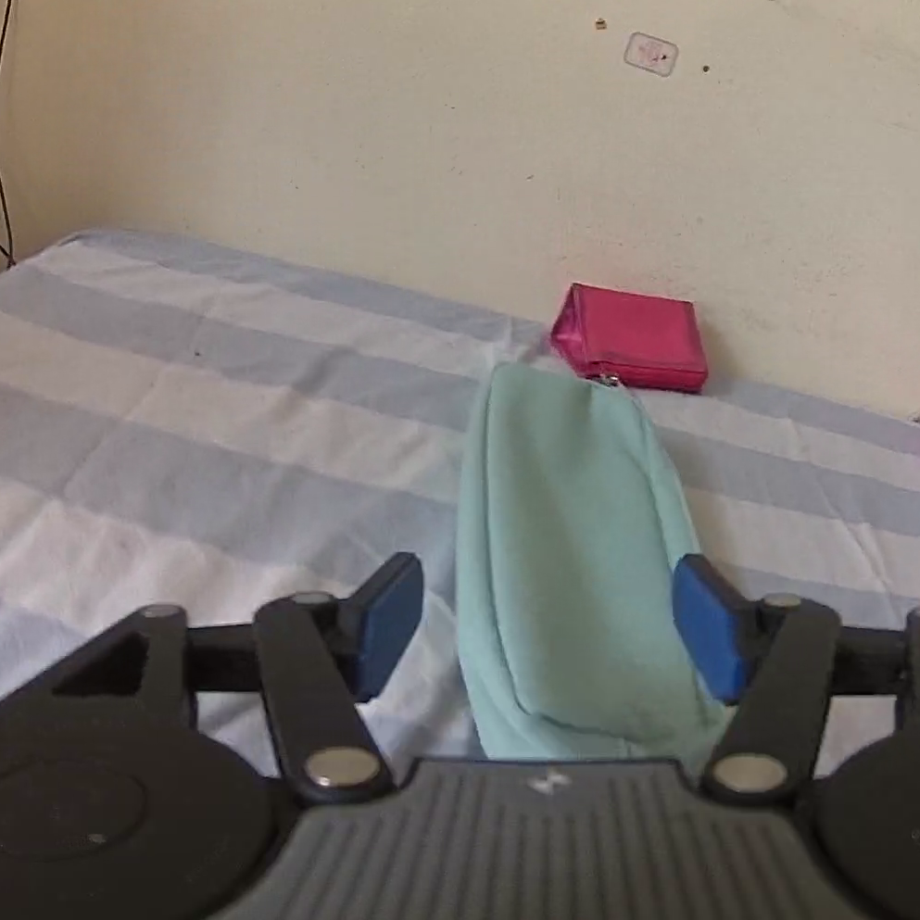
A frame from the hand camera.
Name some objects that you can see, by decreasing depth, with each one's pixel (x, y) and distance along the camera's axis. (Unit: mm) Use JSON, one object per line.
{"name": "pink wallet", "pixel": [631, 339], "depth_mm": 459}
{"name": "light green folded cloth", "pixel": [574, 523], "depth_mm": 289}

